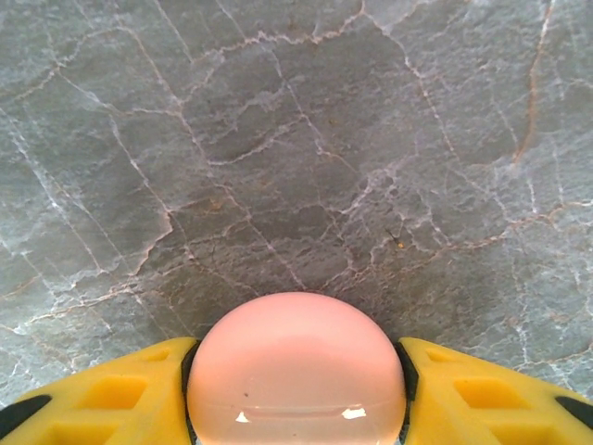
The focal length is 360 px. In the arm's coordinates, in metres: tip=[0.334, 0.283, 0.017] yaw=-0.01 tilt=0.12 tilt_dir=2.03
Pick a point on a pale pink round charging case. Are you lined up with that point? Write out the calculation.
Pale pink round charging case: pixel (295, 368)
Where the gripper would land: (301, 355)
Offset right in the picture: about -0.001 m
Offset up in the picture: about 0.011 m (as if seen from straight overhead; perspective puts the point's pixel below the landing spot)
Picture right, in the arm's axes = (cos(yaw), sin(yaw)) = (cos(-0.01), sin(-0.01)) = (1.000, -0.010)
Picture up, in the arm's axes = (-sin(yaw), cos(yaw)) = (0.010, 1.000)
Move = offset right * picture right + offset up * picture up = -0.001 * (1.000, -0.010) + 0.011 * (0.010, 1.000) = (-0.001, 0.011) m
Goal = tip + move = (0.334, 0.283) + (-0.001, 0.011) = (0.333, 0.294) m
Distance to move = sqrt((-0.001)^2 + 0.011^2) = 0.011 m
Lined up (within 0.02 m)? 0.011 < 0.02, so yes
